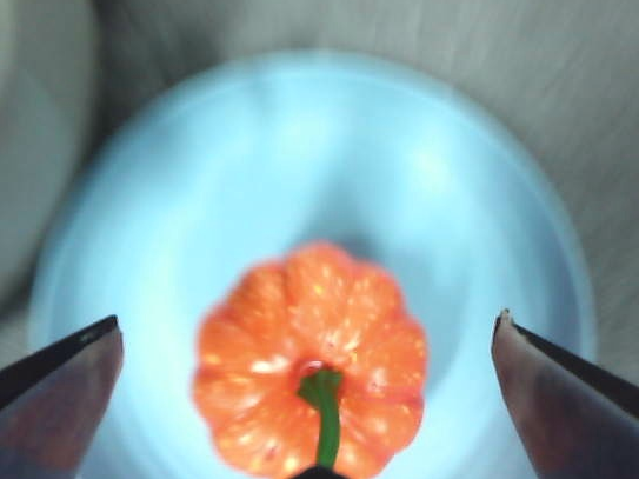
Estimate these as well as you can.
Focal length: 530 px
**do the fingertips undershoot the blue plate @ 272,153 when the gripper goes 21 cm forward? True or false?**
false

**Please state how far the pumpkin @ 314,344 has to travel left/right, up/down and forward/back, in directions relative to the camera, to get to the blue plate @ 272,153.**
left by 1.7 cm, up by 6.6 cm, forward by 6.6 cm

